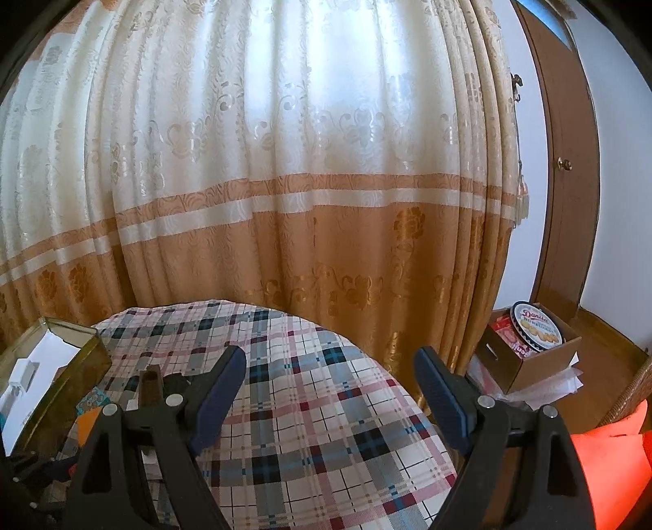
<question>Out of the spot at pixel x=168, y=356 and the spot at pixel x=255, y=246, which is closer in? Reply in plain English.</question>
<answer>Weighing the spot at pixel x=168, y=356 against the spot at pixel x=255, y=246 for camera distance, the nearer is the spot at pixel x=168, y=356.</answer>
<question>How far is the spot at pixel x=255, y=246 from the spot at pixel x=447, y=312? Reply in plain English.</question>
<answer>The distance of the spot at pixel x=255, y=246 from the spot at pixel x=447, y=312 is about 18.0 inches.</answer>
<question>Find the distance between the spot at pixel x=455, y=104 and the camera. Reply in plain English.</question>
<answer>From the lens, the spot at pixel x=455, y=104 is about 14.7 inches away.</answer>
<question>Looking at this photo, what's the depth of the spot at pixel x=115, y=315? Reply in plain English.</question>
<answer>The spot at pixel x=115, y=315 lies at roughly 12.7 inches from the camera.</answer>
<question>Depth comparison between the spot at pixel x=447, y=312 and the spot at pixel x=268, y=438: which is farther? Reply in plain English.</question>
<answer>Of the two, the spot at pixel x=447, y=312 and the spot at pixel x=268, y=438, the farther is the spot at pixel x=447, y=312.</answer>
<question>Checking: how far is the spot at pixel x=455, y=104 from the spot at pixel x=268, y=438? Reply in plain English.</question>
<answer>A string stretched from the spot at pixel x=455, y=104 to the spot at pixel x=268, y=438 would measure 24.3 inches.</answer>
<question>In this picture, how far from the camera is the spot at pixel x=184, y=123? Reply in plain English.</question>
<answer>From the lens, the spot at pixel x=184, y=123 is about 12.2 inches away.</answer>
